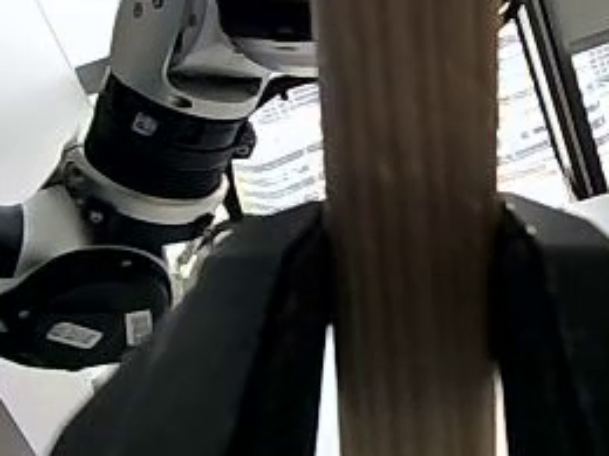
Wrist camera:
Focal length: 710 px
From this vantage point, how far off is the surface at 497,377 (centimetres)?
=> 9.4
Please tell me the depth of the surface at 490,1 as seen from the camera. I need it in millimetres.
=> 79
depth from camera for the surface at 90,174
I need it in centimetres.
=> 34.2
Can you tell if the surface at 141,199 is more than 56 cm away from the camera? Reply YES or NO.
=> NO
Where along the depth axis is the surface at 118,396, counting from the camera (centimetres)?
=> 6.7
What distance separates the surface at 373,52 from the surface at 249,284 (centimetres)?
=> 3.0
